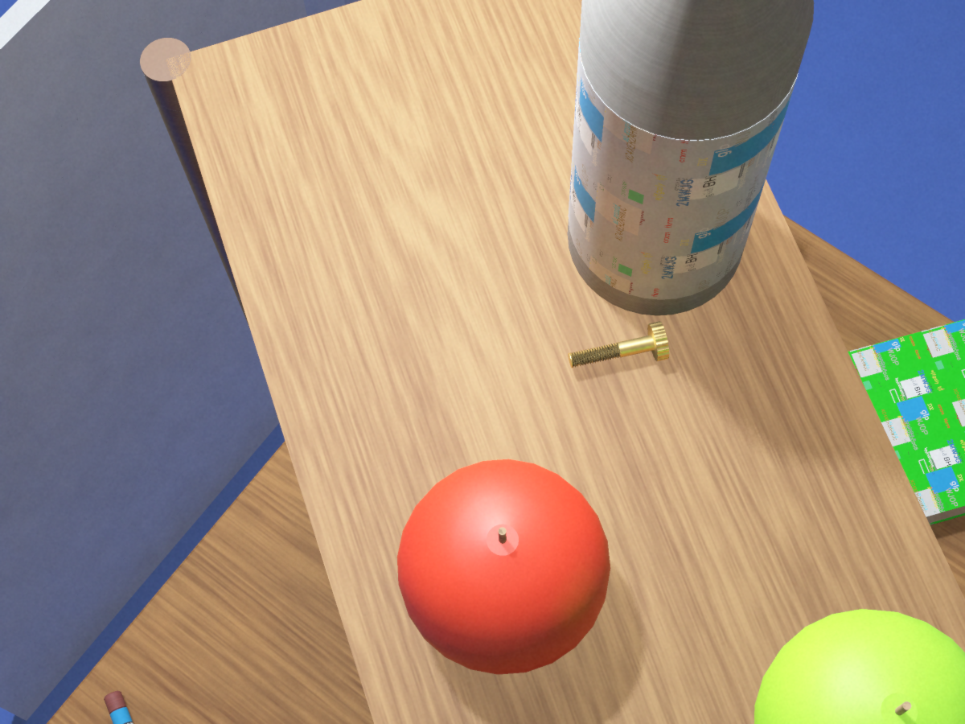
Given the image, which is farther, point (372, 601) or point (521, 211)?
point (521, 211)

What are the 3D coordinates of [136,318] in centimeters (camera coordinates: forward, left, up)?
(162.7, 36.8, 4.6)

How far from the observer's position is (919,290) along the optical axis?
2.239 meters

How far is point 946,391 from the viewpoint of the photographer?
1.136 metres

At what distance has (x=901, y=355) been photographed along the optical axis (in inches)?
45.19

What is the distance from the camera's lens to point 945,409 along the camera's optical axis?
113.1 centimetres

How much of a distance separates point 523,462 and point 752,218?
0.124 m

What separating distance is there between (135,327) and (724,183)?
1233mm

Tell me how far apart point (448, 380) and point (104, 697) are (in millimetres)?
633

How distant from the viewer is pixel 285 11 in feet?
4.959

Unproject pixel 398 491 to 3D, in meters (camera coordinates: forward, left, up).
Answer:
(0.557, 0.031, -0.047)

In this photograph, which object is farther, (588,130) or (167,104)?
(167,104)

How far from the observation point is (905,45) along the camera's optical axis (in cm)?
239.6

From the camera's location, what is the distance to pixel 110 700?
42.78 inches

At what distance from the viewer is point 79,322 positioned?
5.012 ft

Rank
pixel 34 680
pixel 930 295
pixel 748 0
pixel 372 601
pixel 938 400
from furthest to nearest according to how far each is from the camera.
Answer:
pixel 930 295 > pixel 34 680 > pixel 938 400 > pixel 372 601 > pixel 748 0

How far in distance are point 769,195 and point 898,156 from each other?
1.818 metres
